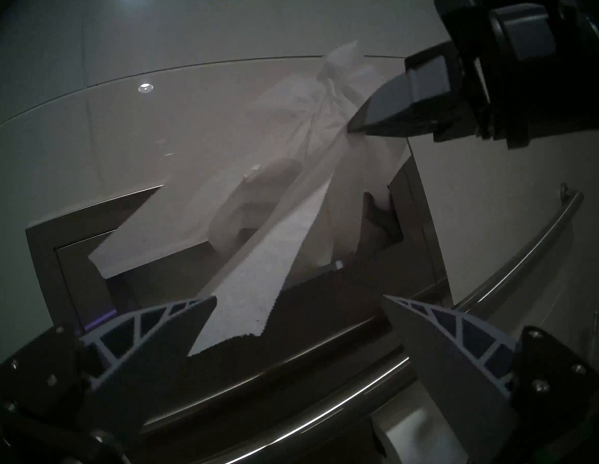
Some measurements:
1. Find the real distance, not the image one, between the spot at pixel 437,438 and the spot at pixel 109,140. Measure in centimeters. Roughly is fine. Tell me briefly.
I get 48 cm.
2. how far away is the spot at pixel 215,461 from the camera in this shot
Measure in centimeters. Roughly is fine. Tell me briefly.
The camera is 17 cm from the spot at pixel 215,461.
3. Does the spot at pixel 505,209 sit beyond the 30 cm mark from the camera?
Yes
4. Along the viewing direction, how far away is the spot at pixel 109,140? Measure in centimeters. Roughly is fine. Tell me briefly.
Approximately 20 cm.
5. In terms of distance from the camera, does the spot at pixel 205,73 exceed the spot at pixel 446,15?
Yes
